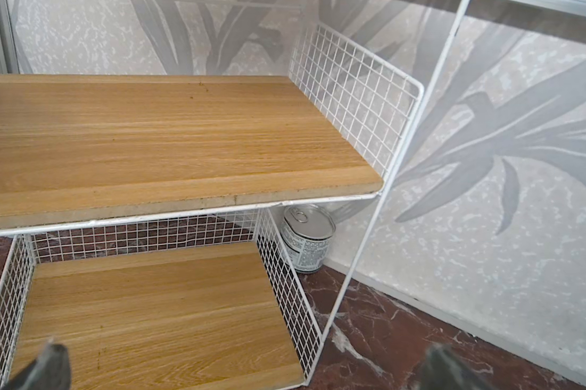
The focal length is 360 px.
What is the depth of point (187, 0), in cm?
49.6
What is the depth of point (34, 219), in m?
0.196
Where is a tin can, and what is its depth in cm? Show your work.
Pixel: (310, 227)
Opposite edges: (281, 234), (329, 242)
Apparent span = √((329 - 281)² + (242 - 234)²) = 49 px
Physical span ≈ 6.7 cm
Depth = focal length × physical span / apparent span = 360 × 6.7 / 49 = 49.2 cm
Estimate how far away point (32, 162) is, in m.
0.231
